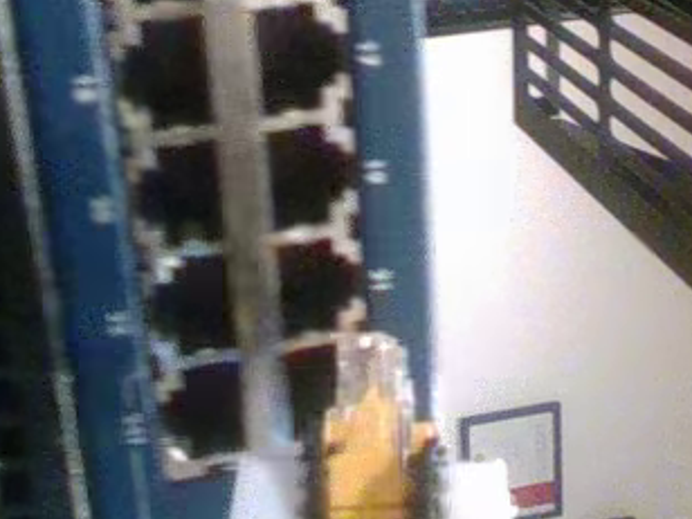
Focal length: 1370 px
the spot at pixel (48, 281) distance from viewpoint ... 14.4 cm
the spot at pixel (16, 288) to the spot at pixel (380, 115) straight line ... 4.4 cm
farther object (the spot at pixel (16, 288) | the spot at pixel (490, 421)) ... the spot at pixel (490, 421)
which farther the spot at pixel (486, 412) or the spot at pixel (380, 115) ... the spot at pixel (486, 412)
